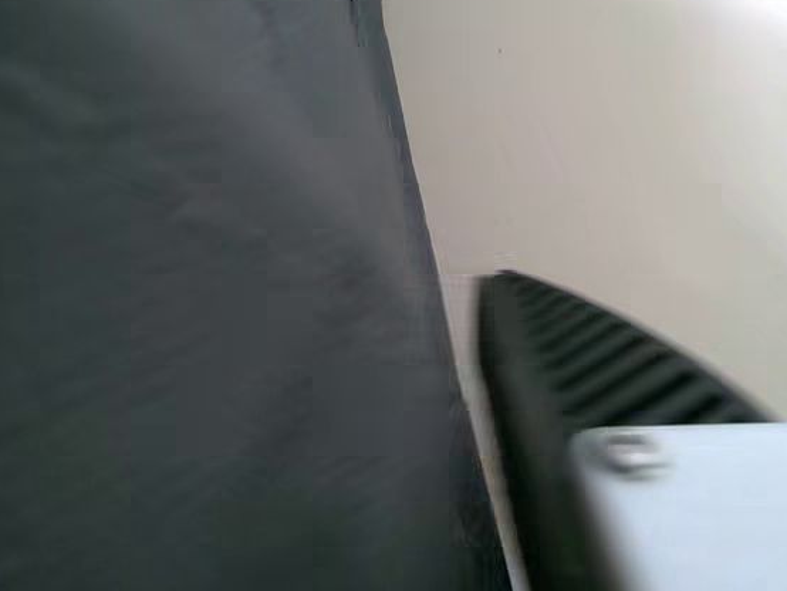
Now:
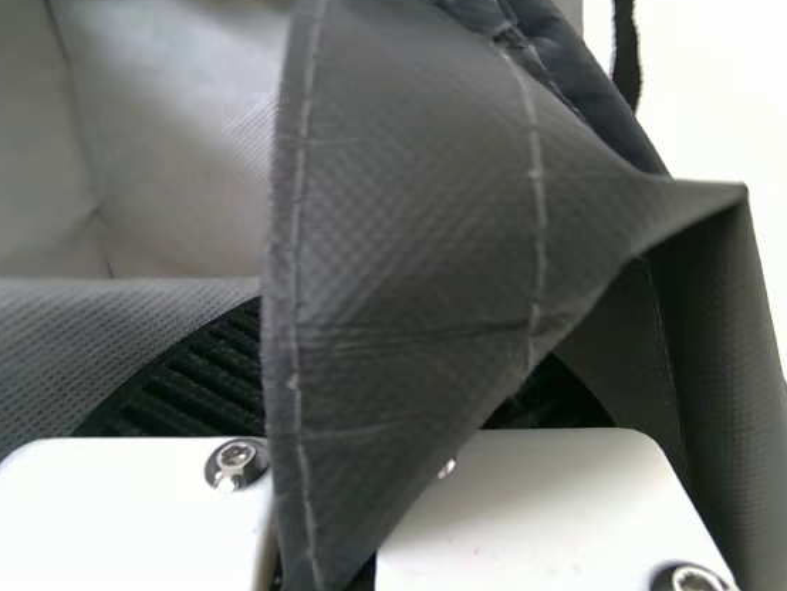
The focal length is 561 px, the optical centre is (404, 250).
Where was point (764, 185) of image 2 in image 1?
out of view
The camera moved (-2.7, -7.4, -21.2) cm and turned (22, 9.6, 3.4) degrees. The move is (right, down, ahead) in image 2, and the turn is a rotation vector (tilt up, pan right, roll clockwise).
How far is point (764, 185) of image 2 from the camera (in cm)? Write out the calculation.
In image 1: out of view, so can't triangulate
Depth by eye ~ 28.2 cm
